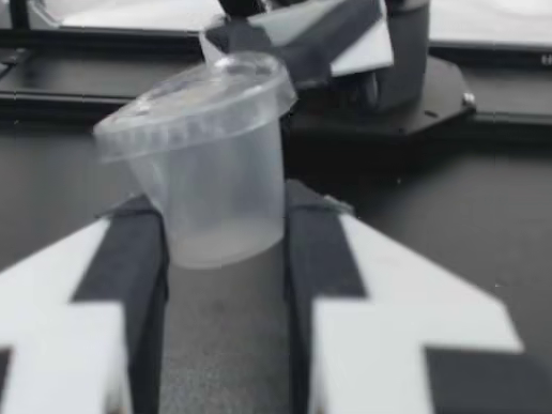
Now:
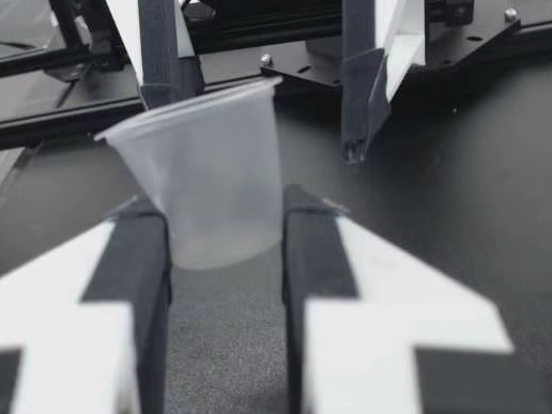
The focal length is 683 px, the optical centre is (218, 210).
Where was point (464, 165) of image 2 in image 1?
[404, 237]
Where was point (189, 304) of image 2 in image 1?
hidden
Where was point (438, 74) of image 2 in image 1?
[391, 140]
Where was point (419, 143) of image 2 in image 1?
[361, 206]
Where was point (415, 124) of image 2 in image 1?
[359, 185]
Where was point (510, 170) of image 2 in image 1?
[448, 251]
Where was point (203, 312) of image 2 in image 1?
hidden
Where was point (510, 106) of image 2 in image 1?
[455, 188]
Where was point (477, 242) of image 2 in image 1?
hidden
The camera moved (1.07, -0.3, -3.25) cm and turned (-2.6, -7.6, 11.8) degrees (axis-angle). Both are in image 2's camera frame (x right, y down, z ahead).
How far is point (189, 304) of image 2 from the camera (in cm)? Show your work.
In image 1: hidden, so can't triangulate
Depth ≈ 38.3 cm
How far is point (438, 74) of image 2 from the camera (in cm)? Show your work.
In image 1: (391, 140)
Lens distortion: small
Corrected for the turn = (391, 140) rotated by (2.6, 7.6, -11.8) degrees = (470, 60)
Disparity in x = 470 − 438 = 32 px
Pixels from centre = 470 − 218 = 252 px
Depth = (focal length × move right − pixels from centre × move ahead) ÷ disparity = (683 × 1.07 − 252 × (-3.25)) ÷ 32 = (730.81 − (-819)) ÷ 32 = 1549.81 ÷ 32 = 48.4 cm
